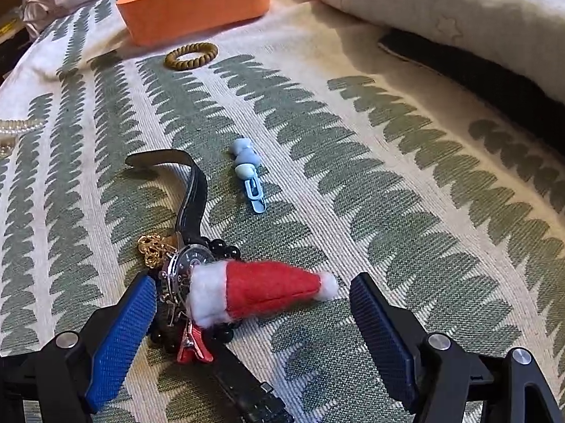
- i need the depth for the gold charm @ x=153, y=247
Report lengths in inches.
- 6.9 in.
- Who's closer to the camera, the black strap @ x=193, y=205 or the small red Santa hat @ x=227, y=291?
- The small red Santa hat.
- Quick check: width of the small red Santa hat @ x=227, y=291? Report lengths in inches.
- 0.9 in.
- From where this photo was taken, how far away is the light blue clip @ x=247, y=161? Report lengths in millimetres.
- 189 mm.
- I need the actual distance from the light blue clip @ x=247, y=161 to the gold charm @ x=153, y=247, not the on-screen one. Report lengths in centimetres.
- 7.5 cm.
